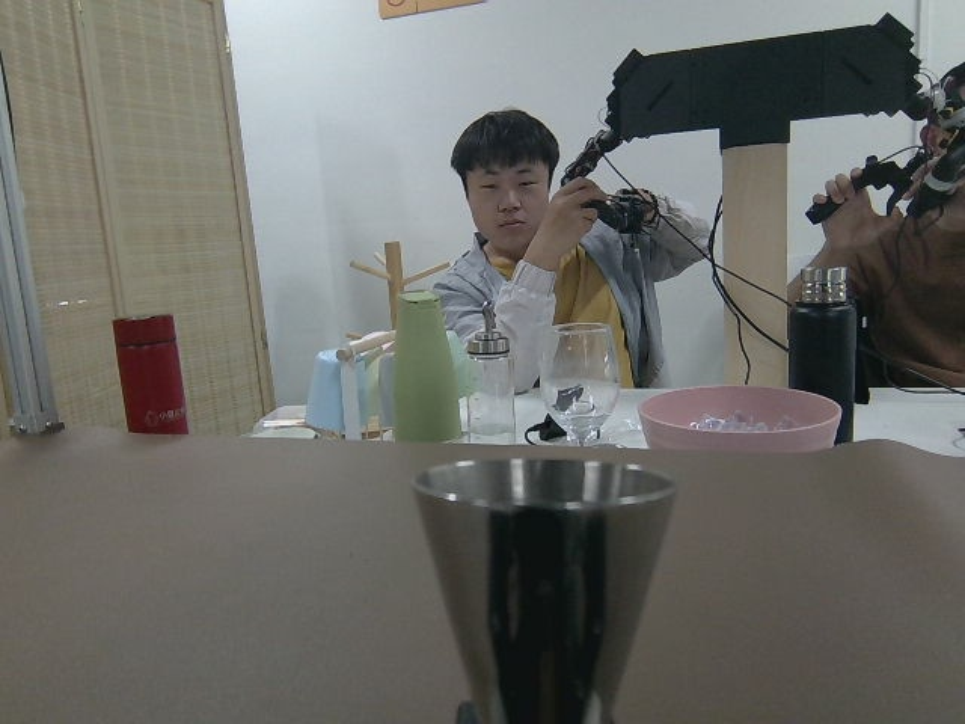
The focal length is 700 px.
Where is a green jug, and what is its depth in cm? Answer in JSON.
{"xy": [427, 391], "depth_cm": 70.2}
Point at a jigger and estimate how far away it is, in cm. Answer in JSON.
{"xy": [545, 546], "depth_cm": 11.4}
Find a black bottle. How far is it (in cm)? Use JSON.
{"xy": [822, 317], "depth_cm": 78.2}
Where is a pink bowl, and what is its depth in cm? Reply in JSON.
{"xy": [665, 429], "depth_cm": 67.5}
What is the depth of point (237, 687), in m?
0.30
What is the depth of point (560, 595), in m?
0.12
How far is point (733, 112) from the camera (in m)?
1.06
